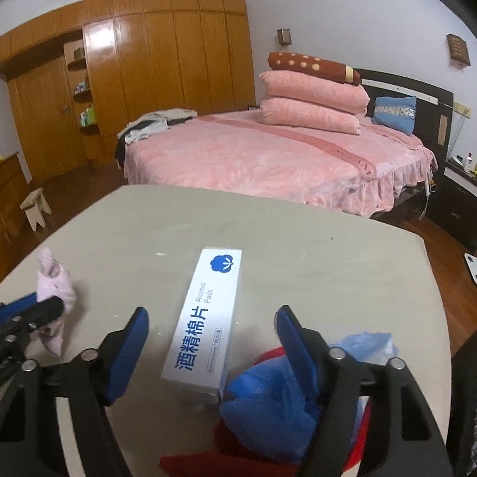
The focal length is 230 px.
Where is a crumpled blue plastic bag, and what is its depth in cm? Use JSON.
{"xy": [268, 407], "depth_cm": 9.2}
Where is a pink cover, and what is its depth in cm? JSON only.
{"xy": [268, 158], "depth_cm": 64.8}
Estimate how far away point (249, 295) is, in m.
0.204
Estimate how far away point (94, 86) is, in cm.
192.5
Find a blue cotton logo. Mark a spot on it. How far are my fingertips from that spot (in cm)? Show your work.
Where the fingertips would meet: at (214, 312), depth ≈ 12.9 cm
Blue cotton logo: at (221, 264), depth ≈ 15.7 cm
Forward = object depth - fingertip depth = 15.7 - 12.9 = 2.8 cm
Right of the fingertips ≈ 0.5 cm
Down from the fingertips ≈ -2.7 cm
Total distance = √(forward² + right² + down²) = √(2.8² + 0.5² + (-2.7)²) = 3.9 cm
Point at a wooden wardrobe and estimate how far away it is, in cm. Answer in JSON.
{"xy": [157, 62], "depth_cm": 208.4}
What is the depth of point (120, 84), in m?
2.073
